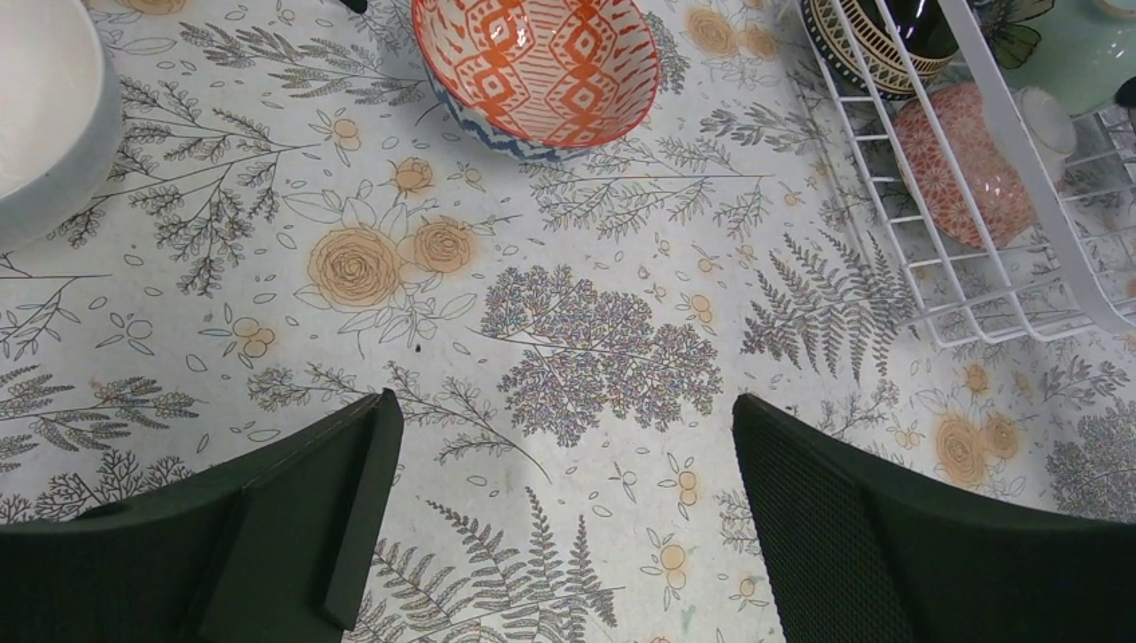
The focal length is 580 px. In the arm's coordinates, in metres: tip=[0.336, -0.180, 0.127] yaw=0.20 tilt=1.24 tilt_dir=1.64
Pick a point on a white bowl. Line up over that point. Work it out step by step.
White bowl: pixel (44, 47)
Going straight down, the gripper lands at: (471, 453)
Gap right in the image ≈ -0.165 m
Gap up in the image ≈ 0.124 m
Image right, in the arm's axes = (cos(yaw), sin(yaw)) = (cos(0.20), sin(0.20)) = (0.980, 0.199)
Image up, in the arm's axes = (-sin(yaw), cos(yaw)) = (-0.199, 0.980)
Move = gap right · image right + gap up · image up = -0.165 · (0.980, 0.199) + 0.124 · (-0.199, 0.980) = (-0.186, 0.089) m
New position = tip + move = (0.336, -0.180) + (-0.186, 0.089) = (0.150, -0.091) m
Distance to move = √((-0.186)² + 0.089²) = 0.206 m
Lined up before moving (within 0.02 m)? 0.206 ≥ 0.02, so no
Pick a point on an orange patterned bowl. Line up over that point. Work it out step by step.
Orange patterned bowl: pixel (541, 63)
Going straight down, the gripper lands at: (471, 453)
Gap right in the image ≈ 0.023 m
Gap up in the image ≈ 0.207 m
Image right, in the arm's axes = (cos(yaw), sin(yaw)) = (cos(0.20), sin(0.20)) = (0.980, 0.199)
Image up, in the arm's axes = (-sin(yaw), cos(yaw)) = (-0.199, 0.980)
Move = gap right · image right + gap up · image up = 0.023 · (0.980, 0.199) + 0.207 · (-0.199, 0.980) = (-0.019, 0.207) m
New position = tip + move = (0.336, -0.180) + (-0.019, 0.207) = (0.317, 0.027) m
Distance to move = √((-0.019)² + 0.207²) = 0.208 m
Lined up before moving (within 0.02 m)? 0.208 ≥ 0.02, so no
